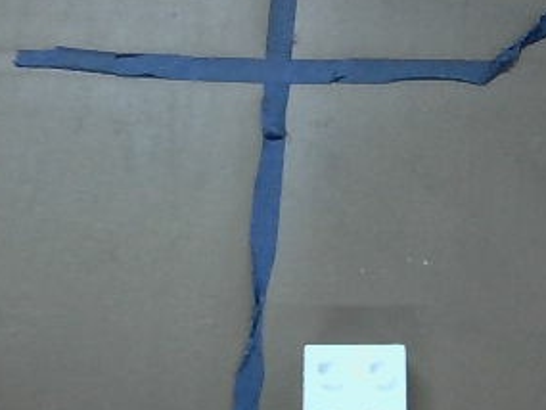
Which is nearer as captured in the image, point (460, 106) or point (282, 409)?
point (282, 409)

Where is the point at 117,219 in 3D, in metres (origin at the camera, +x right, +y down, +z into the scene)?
(-0.056, 0.005, 0.325)

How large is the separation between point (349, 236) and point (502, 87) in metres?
0.08

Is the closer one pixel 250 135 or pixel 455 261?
pixel 455 261

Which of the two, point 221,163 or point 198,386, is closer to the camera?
point 198,386

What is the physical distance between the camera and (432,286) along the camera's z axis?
0.30 meters

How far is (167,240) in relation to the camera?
0.32 m

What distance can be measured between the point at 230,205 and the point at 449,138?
82 millimetres

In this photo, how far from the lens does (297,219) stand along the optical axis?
0.32 m

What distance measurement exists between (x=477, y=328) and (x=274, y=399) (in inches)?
2.84

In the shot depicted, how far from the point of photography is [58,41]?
1.145 feet

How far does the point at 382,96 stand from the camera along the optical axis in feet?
1.06

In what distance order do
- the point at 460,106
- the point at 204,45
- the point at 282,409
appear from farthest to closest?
the point at 204,45 > the point at 460,106 > the point at 282,409

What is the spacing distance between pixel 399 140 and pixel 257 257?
6.6 cm

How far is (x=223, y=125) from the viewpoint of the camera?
12.96 inches

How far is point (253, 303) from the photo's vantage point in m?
0.31

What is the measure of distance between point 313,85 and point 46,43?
10.6cm

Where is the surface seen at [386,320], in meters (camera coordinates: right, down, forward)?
(0.039, 0.039, 0.300)

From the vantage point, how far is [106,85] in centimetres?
34.1

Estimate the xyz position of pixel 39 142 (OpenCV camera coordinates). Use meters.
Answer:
(-0.087, -0.023, 0.338)

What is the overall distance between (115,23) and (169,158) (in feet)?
0.20

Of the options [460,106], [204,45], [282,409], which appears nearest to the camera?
[282,409]

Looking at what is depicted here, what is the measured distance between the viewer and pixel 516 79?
1.044 feet
